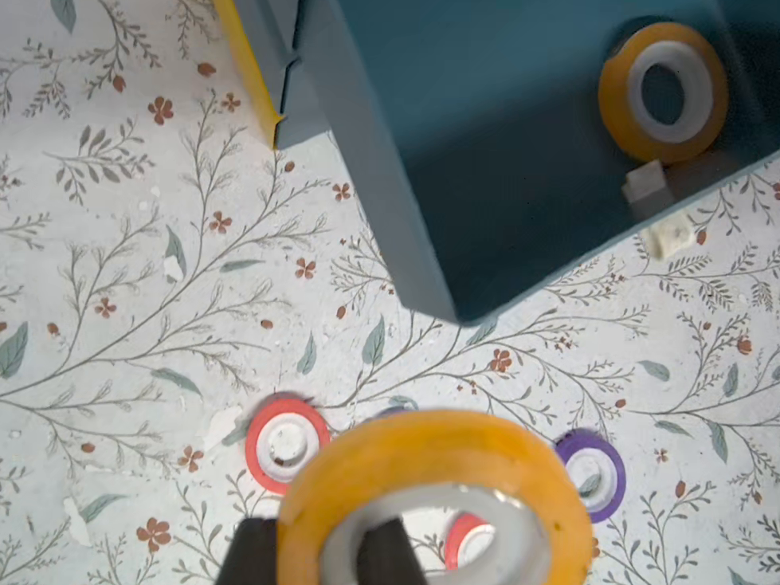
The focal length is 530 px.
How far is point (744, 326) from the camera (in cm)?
38.5
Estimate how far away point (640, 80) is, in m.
0.222
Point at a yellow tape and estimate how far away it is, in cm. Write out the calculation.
Pixel: (621, 107)
Endpoints: (605, 123), (721, 65)
Size in pixels = sqrt((721 - 605)**2 + (123 - 65)**2) = 130 px
Actual size ~ 5.7 cm
Depth = focal length * actual size / size in pixels = 530 * 5.7 / 130 = 23.2 cm
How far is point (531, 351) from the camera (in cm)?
36.4
